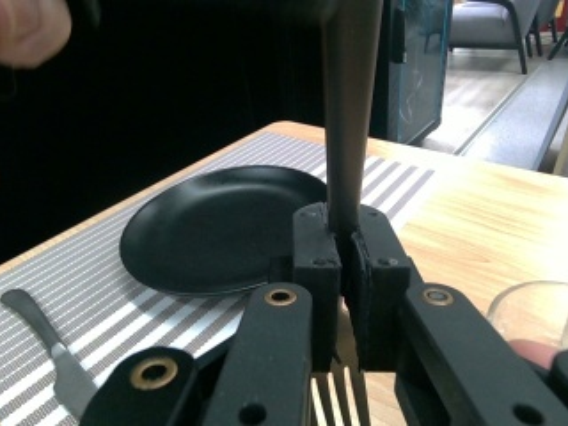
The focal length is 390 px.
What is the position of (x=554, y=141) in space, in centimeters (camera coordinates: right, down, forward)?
(105.8, -28.1, 144.2)

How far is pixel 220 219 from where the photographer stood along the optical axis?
41.7 cm

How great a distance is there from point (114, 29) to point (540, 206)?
107.6cm

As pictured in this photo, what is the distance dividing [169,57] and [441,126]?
1.57 m

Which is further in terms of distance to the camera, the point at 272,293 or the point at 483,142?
the point at 483,142

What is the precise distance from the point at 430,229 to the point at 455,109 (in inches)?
89.58

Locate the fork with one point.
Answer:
(350, 107)

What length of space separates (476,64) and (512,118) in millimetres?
1176

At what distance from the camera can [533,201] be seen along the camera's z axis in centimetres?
38.8

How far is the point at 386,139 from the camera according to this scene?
1558 mm

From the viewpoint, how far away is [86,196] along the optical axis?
3.604 feet

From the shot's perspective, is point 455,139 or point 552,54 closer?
point 455,139

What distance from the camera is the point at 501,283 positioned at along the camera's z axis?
0.30 m

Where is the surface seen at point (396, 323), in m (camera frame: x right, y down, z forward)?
(0.023, 0.023, 0.078)

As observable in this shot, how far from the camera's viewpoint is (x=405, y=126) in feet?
5.63

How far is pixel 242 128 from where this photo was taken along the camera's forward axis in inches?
59.10

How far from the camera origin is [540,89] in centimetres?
247.0

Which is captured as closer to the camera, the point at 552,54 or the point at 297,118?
the point at 297,118
